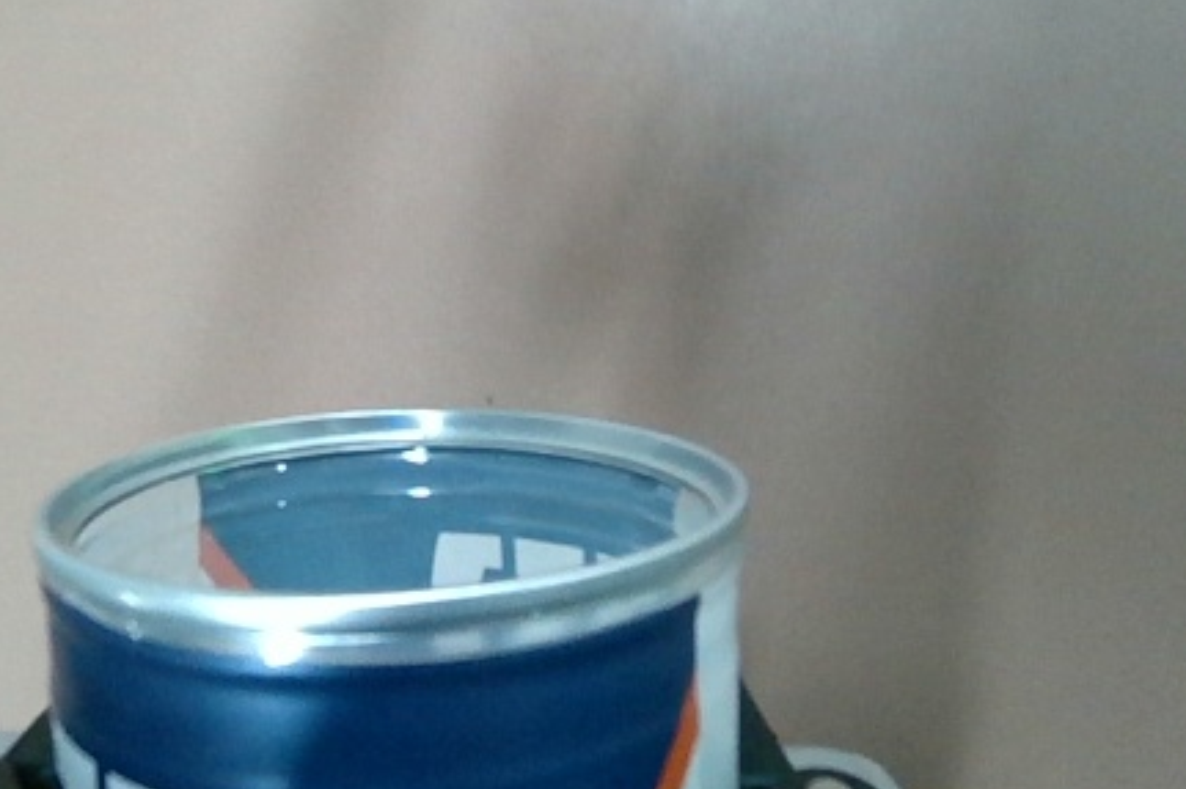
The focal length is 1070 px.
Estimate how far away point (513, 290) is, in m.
0.303
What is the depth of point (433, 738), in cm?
9.4
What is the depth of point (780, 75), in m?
0.297
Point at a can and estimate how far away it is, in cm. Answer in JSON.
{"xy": [397, 669], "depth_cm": 9.3}
